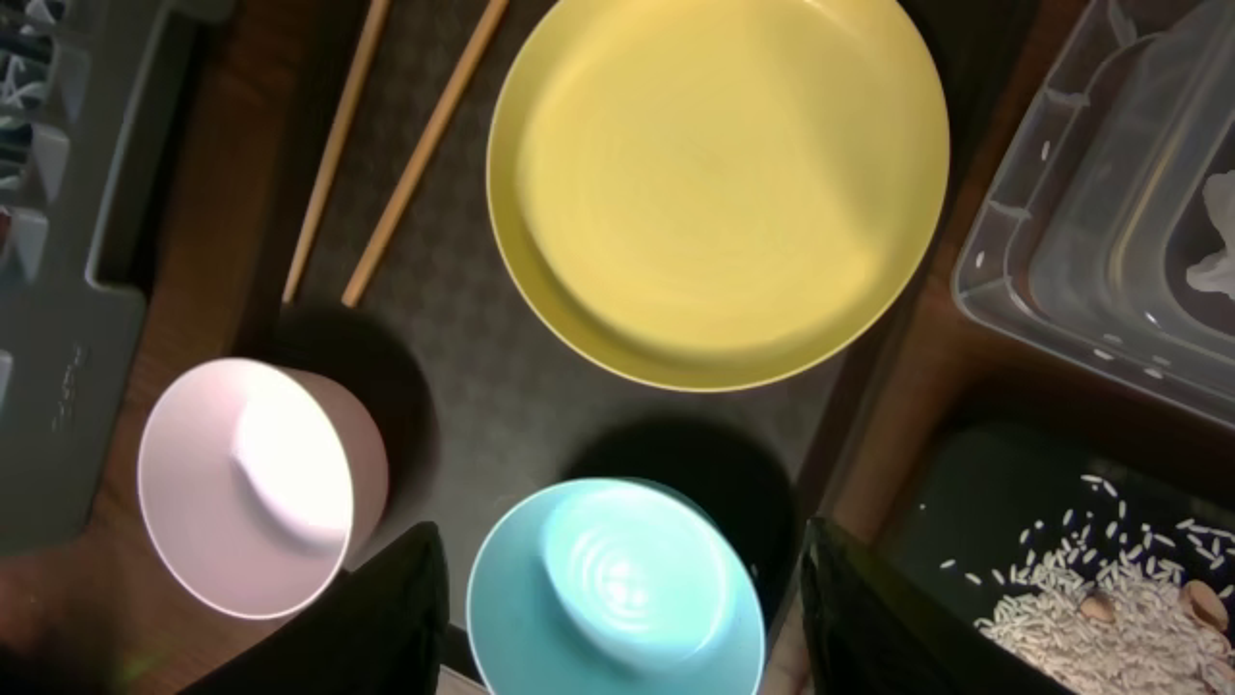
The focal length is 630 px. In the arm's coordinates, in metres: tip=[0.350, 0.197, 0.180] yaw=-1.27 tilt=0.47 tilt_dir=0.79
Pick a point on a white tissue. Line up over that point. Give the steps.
White tissue: pixel (1210, 277)
Spot straight below the gripper: (712, 419)
Offset right in the picture: about 0.174 m
Offset up in the picture: about 0.059 m
Picture right, in the arm's axes = (cos(yaw), sin(yaw)) = (cos(-1.27), sin(-1.27)) = (0.296, -0.955)
Picture up, in the arm's axes = (-sin(yaw), cos(yaw)) = (0.955, 0.296)
Move = offset right * picture right + offset up * picture up = 0.174 * (0.296, -0.955) + 0.059 * (0.955, 0.296) = (0.108, -0.149) m
Target = tip + move = (0.350, 0.197) + (0.108, -0.149) = (0.458, 0.048) m
Distance to move = sqrt(0.108^2 + (-0.149)^2) = 0.184 m
Lined up to begin with (within 0.02 m)? 0.184 >= 0.02, so no
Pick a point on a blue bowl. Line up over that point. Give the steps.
Blue bowl: pixel (610, 589)
Spot straight below the gripper: (712, 419)
Offset right in the picture: about -0.044 m
Offset up in the picture: about -0.077 m
Picture right, in the arm's axes = (cos(yaw), sin(yaw)) = (cos(-1.27), sin(-1.27)) = (0.296, -0.955)
Picture up, in the arm's axes = (-sin(yaw), cos(yaw)) = (0.955, 0.296)
Move = offset right * picture right + offset up * picture up = -0.044 * (0.296, -0.955) + (-0.077) * (0.955, 0.296) = (-0.087, 0.019) m
Target = tip + move = (0.350, 0.197) + (-0.087, 0.019) = (0.263, 0.216) m
Distance to move = sqrt((-0.087)^2 + 0.019^2) = 0.089 m
Lined up to begin with (within 0.02 m)? 0.089 >= 0.02, so no
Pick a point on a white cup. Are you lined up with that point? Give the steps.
White cup: pixel (263, 452)
Spot straight below the gripper: (712, 419)
Offset right in the picture: about -0.234 m
Offset up in the picture: about -0.026 m
Picture right, in the arm's axes = (cos(yaw), sin(yaw)) = (cos(-1.27), sin(-1.27)) = (0.296, -0.955)
Picture up, in the arm's axes = (-sin(yaw), cos(yaw)) = (0.955, 0.296)
Move = offset right * picture right + offset up * picture up = -0.234 * (0.296, -0.955) + (-0.026) * (0.955, 0.296) = (-0.094, 0.216) m
Target = tip + move = (0.350, 0.197) + (-0.094, 0.216) = (0.256, 0.413) m
Distance to move = sqrt((-0.094)^2 + 0.216^2) = 0.236 m
Lined up (within 0.02 m)? 0.236 >= 0.02, so no
